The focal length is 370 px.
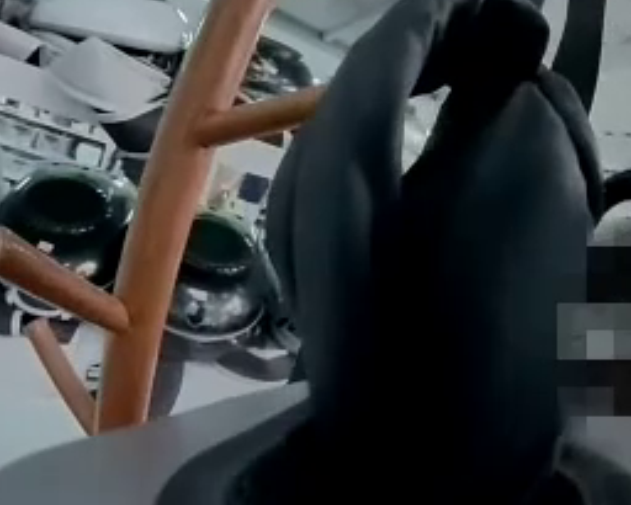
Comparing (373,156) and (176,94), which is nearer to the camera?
(373,156)

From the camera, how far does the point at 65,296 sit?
176mm

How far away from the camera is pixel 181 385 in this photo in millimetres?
675

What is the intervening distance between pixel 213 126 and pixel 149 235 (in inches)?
2.63

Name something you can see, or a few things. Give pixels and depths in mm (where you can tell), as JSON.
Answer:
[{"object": "backpack", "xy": [444, 284]}, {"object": "rack", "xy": [220, 84], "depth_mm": 185}]

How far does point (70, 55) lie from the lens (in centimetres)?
41.1

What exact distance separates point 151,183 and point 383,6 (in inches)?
33.63

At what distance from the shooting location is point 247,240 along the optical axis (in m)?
0.882

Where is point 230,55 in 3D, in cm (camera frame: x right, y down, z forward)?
(-4.8, -10.2, 18.2)

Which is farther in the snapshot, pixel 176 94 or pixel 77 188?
pixel 77 188

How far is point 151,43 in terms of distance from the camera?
0.610 metres

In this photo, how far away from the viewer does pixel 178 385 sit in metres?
0.665

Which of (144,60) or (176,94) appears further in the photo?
(144,60)

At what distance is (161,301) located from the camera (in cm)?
21.3

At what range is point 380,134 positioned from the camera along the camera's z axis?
0.078 m

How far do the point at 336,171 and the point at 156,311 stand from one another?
0.171 metres

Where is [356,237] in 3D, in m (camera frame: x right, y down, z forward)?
(0.009, -0.003, 0.080)

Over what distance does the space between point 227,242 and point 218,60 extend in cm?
67.4
